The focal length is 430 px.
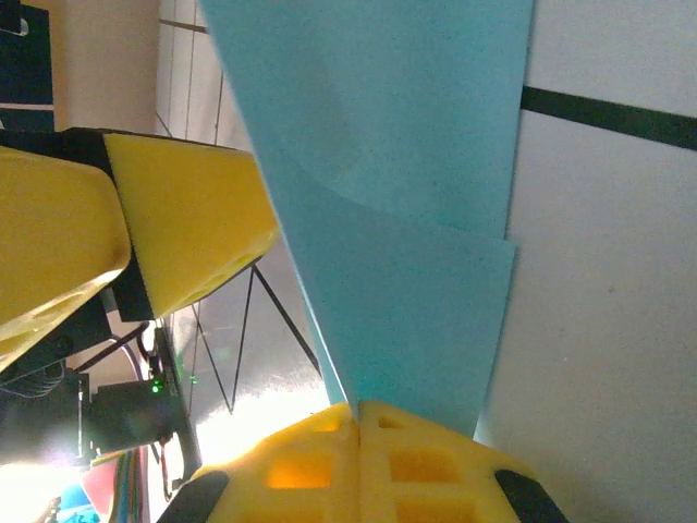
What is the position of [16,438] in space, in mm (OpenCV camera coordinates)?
(-260, 135, 334)

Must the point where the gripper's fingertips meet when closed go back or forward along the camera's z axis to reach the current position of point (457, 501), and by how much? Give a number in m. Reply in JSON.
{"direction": "back", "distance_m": 0.036}

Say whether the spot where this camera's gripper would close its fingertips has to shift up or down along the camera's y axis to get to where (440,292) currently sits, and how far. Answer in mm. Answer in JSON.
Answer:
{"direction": "up", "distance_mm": 29}

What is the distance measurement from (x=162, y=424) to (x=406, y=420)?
0.389 meters

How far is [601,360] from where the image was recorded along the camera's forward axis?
0.225 feet

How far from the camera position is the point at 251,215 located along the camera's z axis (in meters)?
0.114

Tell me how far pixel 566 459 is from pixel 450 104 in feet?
0.229

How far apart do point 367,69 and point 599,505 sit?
90 millimetres

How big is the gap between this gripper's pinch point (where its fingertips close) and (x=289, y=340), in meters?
0.089

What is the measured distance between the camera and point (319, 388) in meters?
0.155

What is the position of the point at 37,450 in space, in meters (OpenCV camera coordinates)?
(-0.247, 0.147, 0.339)

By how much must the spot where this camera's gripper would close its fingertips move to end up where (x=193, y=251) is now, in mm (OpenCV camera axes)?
(-45, -39, 27)

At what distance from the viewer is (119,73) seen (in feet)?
1.748

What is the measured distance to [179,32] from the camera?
380mm

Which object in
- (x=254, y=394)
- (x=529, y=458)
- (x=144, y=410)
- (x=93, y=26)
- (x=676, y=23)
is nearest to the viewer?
(x=676, y=23)

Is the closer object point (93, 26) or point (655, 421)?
point (655, 421)

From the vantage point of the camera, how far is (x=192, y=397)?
1.179ft

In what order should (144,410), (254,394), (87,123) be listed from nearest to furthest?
(254,394), (144,410), (87,123)

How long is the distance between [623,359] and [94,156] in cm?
13.3

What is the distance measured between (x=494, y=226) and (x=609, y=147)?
0.024 m

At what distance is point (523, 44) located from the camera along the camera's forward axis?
0.078 meters

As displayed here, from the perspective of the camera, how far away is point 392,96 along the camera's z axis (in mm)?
91

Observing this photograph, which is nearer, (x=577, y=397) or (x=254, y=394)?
(x=577, y=397)

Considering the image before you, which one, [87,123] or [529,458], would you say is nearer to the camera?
[529,458]

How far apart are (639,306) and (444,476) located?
0.132 ft

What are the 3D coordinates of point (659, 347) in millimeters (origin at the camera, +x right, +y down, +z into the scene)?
(45, 12, 61)

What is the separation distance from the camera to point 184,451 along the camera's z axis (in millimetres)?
360
